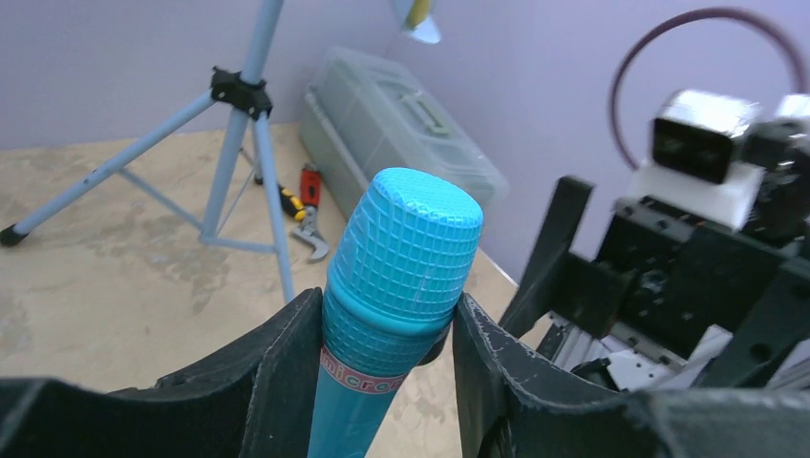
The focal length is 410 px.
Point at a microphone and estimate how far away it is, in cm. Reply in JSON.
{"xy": [400, 266], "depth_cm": 11.8}
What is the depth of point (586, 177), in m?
0.798
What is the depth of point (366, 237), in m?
0.121
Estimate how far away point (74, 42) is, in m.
0.514
